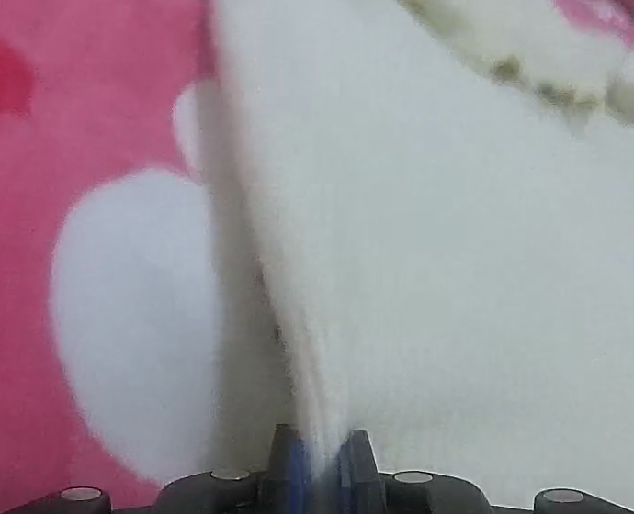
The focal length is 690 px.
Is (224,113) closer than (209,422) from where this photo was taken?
No

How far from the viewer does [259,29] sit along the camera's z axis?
10.71 inches

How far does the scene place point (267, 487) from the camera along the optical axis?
10.6 cm

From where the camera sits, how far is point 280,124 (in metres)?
0.23

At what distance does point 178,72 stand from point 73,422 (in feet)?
0.48

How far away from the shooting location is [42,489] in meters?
0.15

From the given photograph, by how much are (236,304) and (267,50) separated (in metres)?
0.11

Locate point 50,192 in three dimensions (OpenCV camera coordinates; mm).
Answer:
(-75, -19, 185)

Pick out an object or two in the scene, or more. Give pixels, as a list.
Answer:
- cream fleece garment (503, 231)

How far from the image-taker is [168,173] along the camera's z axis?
0.21 meters

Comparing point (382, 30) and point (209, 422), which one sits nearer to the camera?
point (209, 422)

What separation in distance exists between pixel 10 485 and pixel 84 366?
0.119 ft

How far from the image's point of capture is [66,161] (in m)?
0.19

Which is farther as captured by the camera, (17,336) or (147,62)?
(147,62)

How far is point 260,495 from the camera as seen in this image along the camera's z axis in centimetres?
10.4

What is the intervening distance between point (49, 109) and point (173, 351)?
0.290 feet

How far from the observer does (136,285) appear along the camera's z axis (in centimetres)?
18.3

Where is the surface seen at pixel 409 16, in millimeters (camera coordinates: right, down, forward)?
(53, -140, 385)
